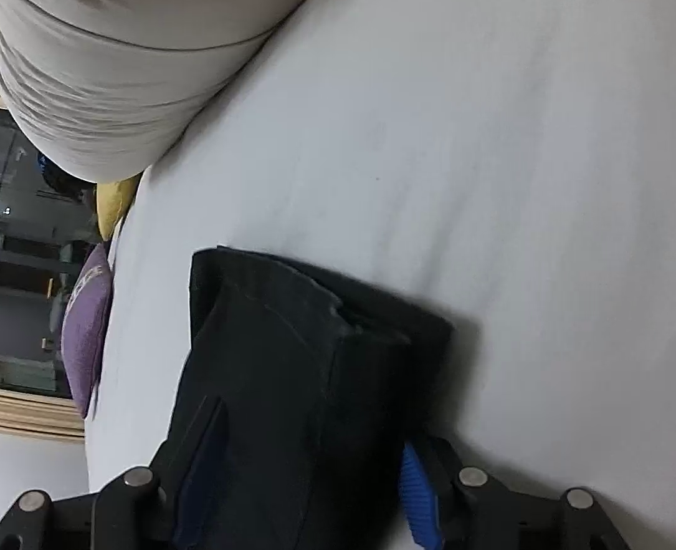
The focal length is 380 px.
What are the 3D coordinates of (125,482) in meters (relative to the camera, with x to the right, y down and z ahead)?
(-0.045, 0.045, 0.064)

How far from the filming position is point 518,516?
6.2cm

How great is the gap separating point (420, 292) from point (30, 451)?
243.7 cm

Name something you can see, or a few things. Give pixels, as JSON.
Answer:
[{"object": "folded pants", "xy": [301, 371]}]

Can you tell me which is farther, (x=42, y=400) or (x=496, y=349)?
(x=42, y=400)

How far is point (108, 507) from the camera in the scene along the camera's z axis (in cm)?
5.5

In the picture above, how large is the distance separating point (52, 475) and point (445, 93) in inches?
93.56

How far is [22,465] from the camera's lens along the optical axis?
1.37 m

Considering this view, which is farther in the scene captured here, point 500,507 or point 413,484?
point 413,484

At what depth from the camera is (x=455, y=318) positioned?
10.8 cm

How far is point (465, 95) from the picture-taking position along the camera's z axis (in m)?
0.12

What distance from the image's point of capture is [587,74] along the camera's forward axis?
8.1 centimetres

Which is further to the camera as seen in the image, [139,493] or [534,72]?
[534,72]

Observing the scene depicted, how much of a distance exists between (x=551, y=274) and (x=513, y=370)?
0.03 metres

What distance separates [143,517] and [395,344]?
0.243 ft

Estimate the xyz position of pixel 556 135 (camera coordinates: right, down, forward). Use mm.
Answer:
(62, -40, 90)

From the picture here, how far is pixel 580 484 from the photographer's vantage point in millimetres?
67

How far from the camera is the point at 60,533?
4.9cm
